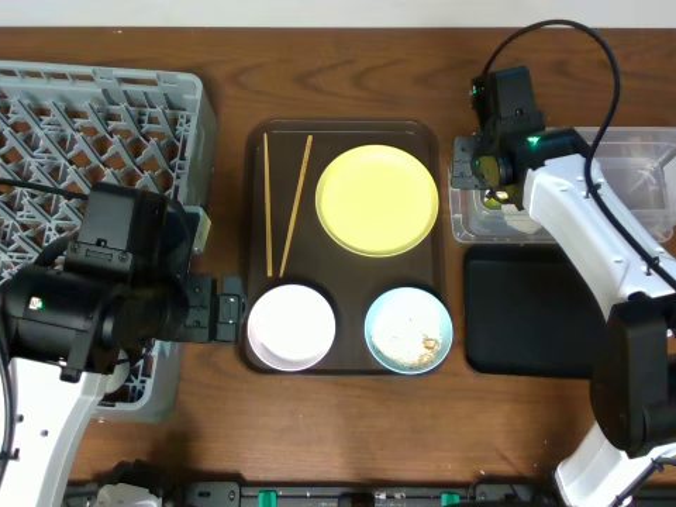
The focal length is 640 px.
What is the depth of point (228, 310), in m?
0.598
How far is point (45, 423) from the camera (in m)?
0.400
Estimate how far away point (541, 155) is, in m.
0.600
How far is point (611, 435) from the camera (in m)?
0.503
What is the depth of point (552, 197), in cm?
57.1
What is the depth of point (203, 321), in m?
0.582
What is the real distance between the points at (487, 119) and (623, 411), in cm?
34.0
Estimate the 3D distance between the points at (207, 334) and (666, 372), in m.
0.369
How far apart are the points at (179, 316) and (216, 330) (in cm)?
4.2
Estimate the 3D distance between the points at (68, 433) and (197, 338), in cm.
18.2
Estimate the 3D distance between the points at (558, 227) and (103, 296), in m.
0.391
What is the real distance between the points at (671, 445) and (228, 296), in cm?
39.5
